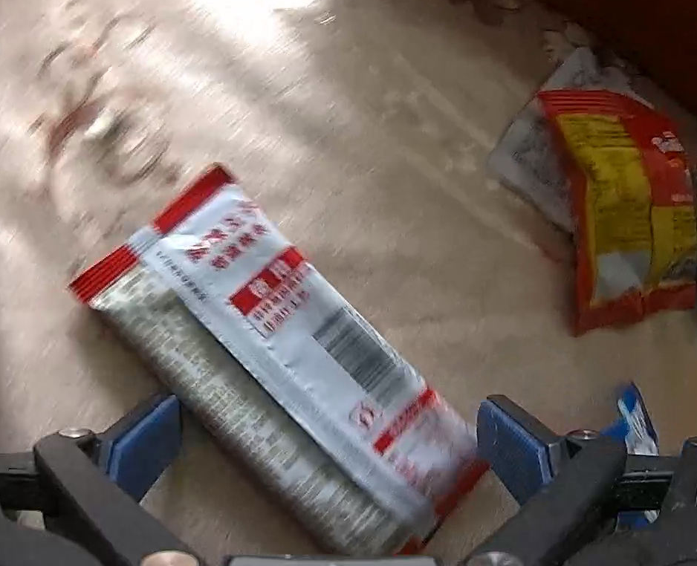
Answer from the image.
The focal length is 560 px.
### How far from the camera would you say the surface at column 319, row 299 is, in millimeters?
Looks like 158 mm.

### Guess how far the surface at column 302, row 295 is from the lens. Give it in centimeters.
The depth is 15.7 cm.

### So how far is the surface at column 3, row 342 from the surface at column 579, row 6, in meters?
Around 0.278 m.

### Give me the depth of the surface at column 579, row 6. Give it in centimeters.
I'd estimate 22.9 cm.

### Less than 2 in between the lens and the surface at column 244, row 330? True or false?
False

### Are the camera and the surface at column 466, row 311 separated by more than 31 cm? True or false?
False

